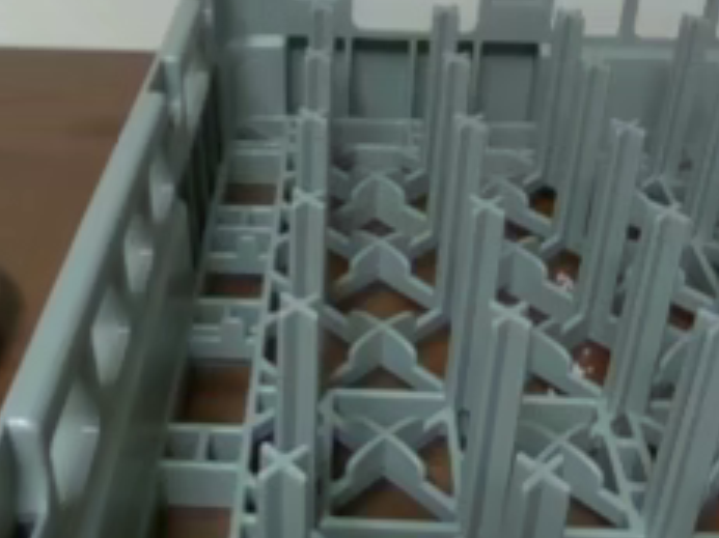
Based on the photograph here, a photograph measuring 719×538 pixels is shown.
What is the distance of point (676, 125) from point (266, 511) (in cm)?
30.7

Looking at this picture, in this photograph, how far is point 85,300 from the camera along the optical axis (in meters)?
0.24

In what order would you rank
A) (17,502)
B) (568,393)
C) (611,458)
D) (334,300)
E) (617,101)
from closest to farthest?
1. (17,502)
2. (611,458)
3. (568,393)
4. (334,300)
5. (617,101)

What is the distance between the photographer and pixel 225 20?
451 millimetres

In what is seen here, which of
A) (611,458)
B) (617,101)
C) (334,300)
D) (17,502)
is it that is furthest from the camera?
(617,101)

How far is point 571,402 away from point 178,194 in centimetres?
15.2

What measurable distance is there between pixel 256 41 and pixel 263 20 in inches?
0.41

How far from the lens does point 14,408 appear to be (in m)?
0.20

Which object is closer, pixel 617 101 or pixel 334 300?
pixel 334 300

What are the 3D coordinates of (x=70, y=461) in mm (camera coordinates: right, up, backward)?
(-64, -43, -224)

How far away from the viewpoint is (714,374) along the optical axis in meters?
0.26

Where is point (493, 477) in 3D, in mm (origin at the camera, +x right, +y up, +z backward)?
(35, -55, -277)

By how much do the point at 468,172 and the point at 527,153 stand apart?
5.19 inches

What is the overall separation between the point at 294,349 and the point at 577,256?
0.20 m

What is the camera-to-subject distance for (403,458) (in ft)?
1.00

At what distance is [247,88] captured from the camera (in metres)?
0.47

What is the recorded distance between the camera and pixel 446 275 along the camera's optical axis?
1.289 ft

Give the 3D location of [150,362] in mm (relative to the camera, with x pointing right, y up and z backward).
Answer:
(-63, -28, -301)

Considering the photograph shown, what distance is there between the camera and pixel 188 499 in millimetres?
304

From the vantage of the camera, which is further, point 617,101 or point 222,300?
point 617,101

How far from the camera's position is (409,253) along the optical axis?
41.4 cm

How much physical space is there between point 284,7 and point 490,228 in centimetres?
20.8
